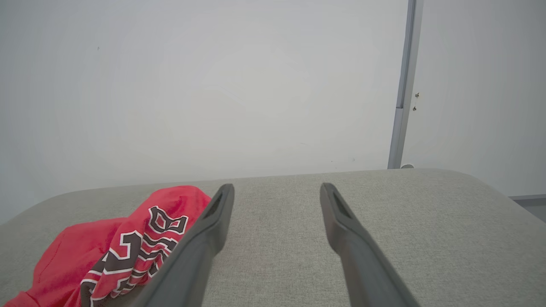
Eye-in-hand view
The point at (246, 187) and the garment at (111, 247) sit about 27 cm from each other.
In the real scene, the point at (82, 122) and the point at (242, 163) are separated by 53 cm, point to point.
Of the point at (481, 160) and the garment at (111, 247), the one farther from the camera is the point at (481, 160).
